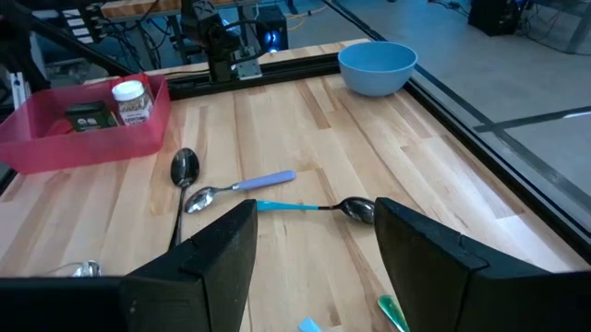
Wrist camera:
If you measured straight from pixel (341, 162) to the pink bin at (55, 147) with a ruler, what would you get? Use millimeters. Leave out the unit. 446
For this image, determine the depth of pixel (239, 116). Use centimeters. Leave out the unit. 58.6
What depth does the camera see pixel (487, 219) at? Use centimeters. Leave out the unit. 36.7
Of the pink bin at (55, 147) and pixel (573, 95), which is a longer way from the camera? pixel (573, 95)
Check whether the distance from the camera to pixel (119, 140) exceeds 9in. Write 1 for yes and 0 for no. 1
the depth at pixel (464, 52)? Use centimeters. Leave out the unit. 277.7
